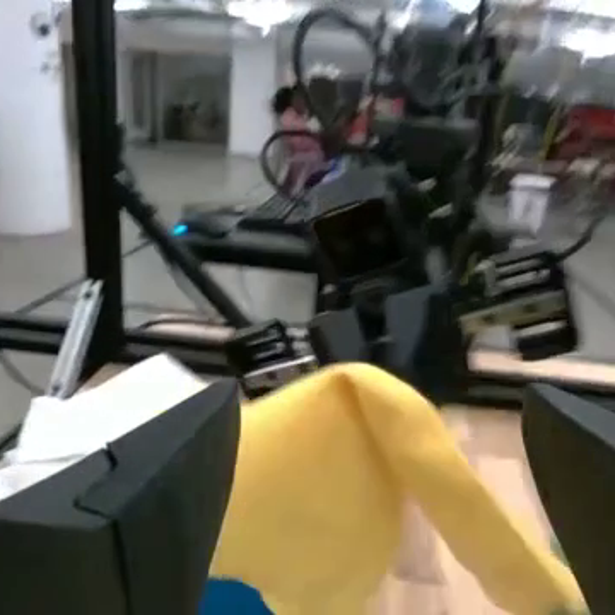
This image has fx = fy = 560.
1. distance gripper fingertips→the yellow cloth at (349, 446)?
10.1 cm.
